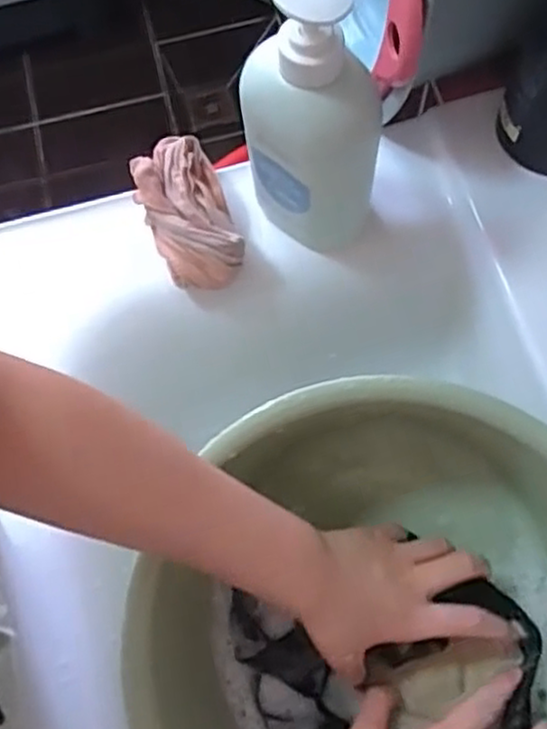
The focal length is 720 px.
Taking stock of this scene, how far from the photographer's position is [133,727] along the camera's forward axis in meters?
0.450

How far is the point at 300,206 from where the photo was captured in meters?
0.465

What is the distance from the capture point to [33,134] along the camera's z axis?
1.636m

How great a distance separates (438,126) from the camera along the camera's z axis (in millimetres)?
527

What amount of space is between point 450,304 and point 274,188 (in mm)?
166

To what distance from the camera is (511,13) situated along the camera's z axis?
0.468 metres

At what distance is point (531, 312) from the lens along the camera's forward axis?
0.517m

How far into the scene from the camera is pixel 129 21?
1621mm

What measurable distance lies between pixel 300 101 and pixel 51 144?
1436mm

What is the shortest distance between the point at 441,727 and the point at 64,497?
0.270 m

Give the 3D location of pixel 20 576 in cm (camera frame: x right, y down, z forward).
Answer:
(-15.7, 12.8, 46.9)

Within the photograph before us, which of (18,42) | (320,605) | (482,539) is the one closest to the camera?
(320,605)

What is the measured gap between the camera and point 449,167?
20.83 inches

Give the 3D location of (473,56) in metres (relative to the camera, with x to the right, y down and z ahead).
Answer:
(0.151, -0.233, 0.511)

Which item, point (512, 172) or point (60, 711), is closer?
point (60, 711)

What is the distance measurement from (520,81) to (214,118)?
128.7cm

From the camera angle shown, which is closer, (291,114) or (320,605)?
(291,114)

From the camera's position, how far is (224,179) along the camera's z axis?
54.3 centimetres

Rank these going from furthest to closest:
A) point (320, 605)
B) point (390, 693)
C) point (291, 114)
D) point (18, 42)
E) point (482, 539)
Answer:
point (18, 42) → point (482, 539) → point (390, 693) → point (320, 605) → point (291, 114)

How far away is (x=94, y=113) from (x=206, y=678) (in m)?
1.411

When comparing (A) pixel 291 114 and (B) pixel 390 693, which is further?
(B) pixel 390 693

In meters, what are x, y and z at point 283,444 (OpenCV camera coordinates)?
(0.008, 0.054, 0.524)

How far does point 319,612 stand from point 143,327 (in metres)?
0.233
